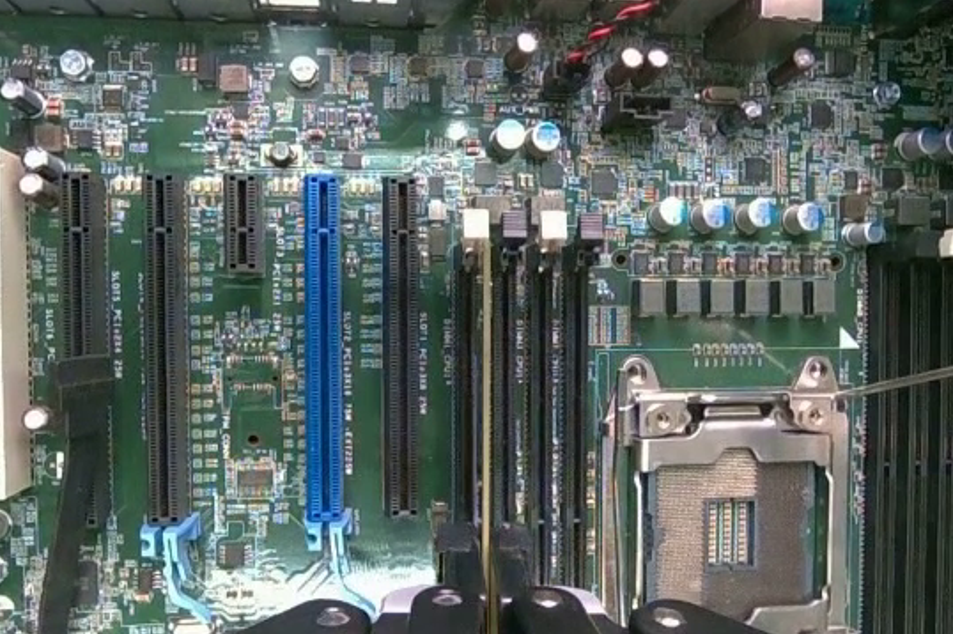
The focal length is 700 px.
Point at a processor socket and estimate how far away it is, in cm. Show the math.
Location: (730, 510)
Opposite edges: (615, 505), (849, 507)
Span in the image = sqrt((849 - 615)^2 + (507 - 505)^2) = 234 px
True span: about 7.3 cm
Distance = focal length * true span / span in the image = 700 * 7.3 / 234 = 21.8 cm
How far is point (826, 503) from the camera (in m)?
0.207
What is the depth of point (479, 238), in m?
0.177
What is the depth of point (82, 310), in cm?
17.8
